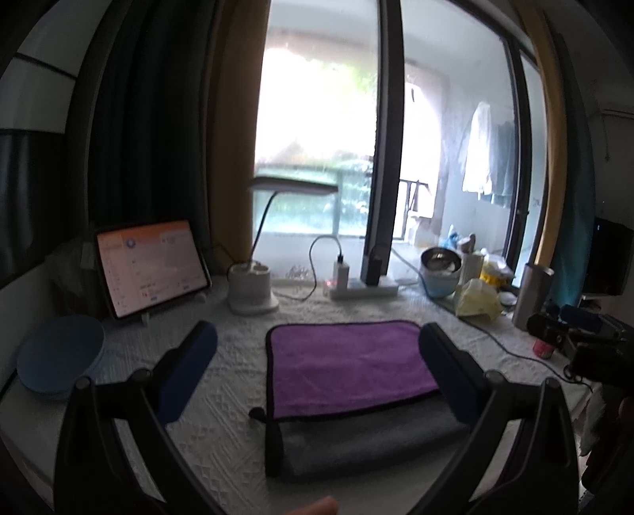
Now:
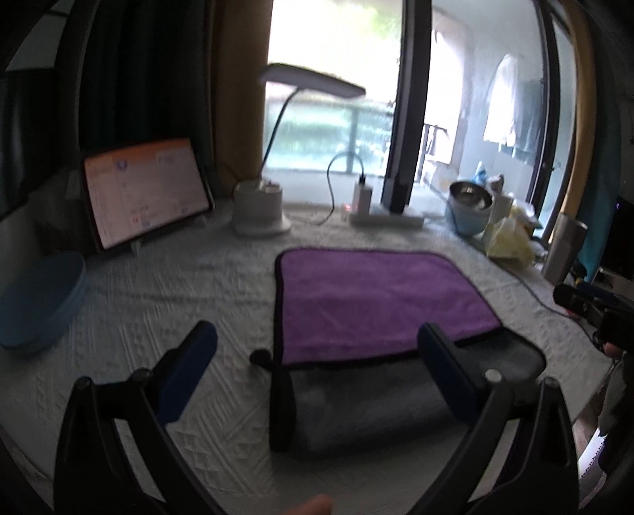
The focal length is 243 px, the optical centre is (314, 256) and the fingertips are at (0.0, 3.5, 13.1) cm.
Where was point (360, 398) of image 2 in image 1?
[331, 441]
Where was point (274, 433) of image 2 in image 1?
[268, 465]
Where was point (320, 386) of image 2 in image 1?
[301, 432]
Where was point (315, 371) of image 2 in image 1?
[297, 422]
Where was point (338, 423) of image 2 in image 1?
[314, 457]
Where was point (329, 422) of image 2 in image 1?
[307, 456]
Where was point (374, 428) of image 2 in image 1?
[340, 461]
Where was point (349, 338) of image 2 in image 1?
[324, 398]
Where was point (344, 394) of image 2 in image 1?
[319, 438]
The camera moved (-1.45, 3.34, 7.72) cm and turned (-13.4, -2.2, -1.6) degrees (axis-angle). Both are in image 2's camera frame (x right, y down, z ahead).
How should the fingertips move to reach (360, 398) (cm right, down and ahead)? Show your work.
Match in image 1: (331, 441)
Lens distortion: too large to triangulate
Depth ≈ 16.8 cm
Right of the camera ≈ 3.6 cm
Down from the camera ≈ 11.4 cm
From the fingertips = (right, down, depth) − fingertips = (3.6, 11.4, 16.8) − (0.0, 3.5, 13.1) = (3.6, 7.9, 3.7) cm
Between the fingers? no
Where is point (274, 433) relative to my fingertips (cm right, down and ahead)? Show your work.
Match in image 1: (268, 465)
Lens distortion: too large to triangulate
Depth ≈ 13.7 cm
Right of the camera ≈ -2.9 cm
Down from the camera ≈ 12.6 cm
From the fingertips = (right, down, depth) − fingertips = (-2.9, 12.6, 13.7) − (0.0, 3.5, 13.1) = (-2.9, 9.1, 0.6) cm
Between the fingers? no
